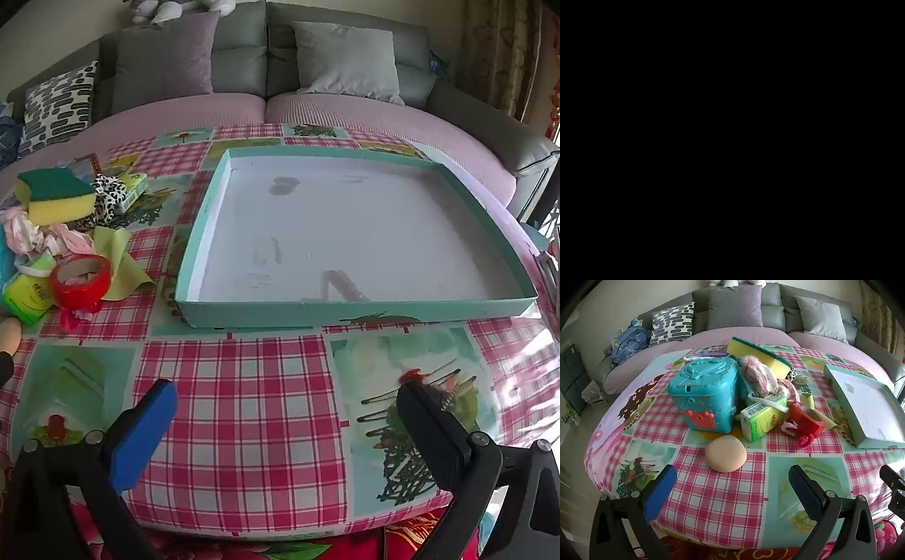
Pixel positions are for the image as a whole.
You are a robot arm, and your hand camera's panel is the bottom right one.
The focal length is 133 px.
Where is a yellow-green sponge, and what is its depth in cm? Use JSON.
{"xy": [759, 354], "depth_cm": 15.7}
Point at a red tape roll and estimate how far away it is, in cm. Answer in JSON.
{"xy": [808, 419], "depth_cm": 14.0}
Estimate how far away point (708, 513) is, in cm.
11.9
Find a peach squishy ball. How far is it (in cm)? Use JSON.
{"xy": [725, 453], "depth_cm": 15.2}
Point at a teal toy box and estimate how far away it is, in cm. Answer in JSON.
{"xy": [706, 394], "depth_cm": 12.8}
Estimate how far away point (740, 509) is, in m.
0.120
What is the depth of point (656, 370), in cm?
38.6
